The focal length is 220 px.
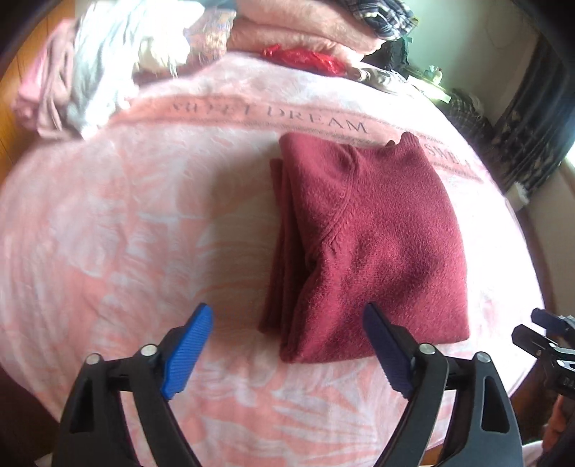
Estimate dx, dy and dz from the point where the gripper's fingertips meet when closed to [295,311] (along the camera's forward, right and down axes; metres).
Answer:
(0.031, 0.007, 0.015)

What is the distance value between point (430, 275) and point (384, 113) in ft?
1.567

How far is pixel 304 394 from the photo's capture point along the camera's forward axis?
0.174 meters

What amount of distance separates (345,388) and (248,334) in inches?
4.31

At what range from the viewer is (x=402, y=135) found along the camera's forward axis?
312 mm

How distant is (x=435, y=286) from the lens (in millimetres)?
183

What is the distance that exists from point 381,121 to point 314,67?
0.333 meters

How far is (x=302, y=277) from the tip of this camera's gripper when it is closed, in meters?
0.054

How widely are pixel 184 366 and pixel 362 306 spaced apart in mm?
154

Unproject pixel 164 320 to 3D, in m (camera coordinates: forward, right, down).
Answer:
(0.189, -0.122, 0.075)

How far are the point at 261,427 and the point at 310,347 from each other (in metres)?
0.098

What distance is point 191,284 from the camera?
0.689ft

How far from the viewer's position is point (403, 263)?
191mm

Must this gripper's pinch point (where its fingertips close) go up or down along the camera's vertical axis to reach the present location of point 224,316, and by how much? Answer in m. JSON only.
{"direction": "down", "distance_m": 0.034}

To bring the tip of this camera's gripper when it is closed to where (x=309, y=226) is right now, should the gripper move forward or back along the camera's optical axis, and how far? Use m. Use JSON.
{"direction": "forward", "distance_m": 0.050}

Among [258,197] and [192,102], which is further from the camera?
[192,102]

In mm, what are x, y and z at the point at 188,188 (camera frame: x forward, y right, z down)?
(264, -129, -74)

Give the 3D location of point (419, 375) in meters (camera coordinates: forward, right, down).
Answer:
(0.058, 0.047, 0.046)

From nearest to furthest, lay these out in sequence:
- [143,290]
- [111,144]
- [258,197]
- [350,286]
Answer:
[350,286], [143,290], [258,197], [111,144]

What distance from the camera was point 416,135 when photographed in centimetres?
44.1

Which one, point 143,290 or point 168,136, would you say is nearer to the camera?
point 143,290

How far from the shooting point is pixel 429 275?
185 mm

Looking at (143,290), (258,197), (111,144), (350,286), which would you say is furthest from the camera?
(111,144)

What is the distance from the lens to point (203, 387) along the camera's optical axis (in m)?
0.165

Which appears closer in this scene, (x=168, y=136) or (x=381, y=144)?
(x=168, y=136)

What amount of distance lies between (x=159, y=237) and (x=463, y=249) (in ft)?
1.205

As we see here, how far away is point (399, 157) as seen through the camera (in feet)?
0.898
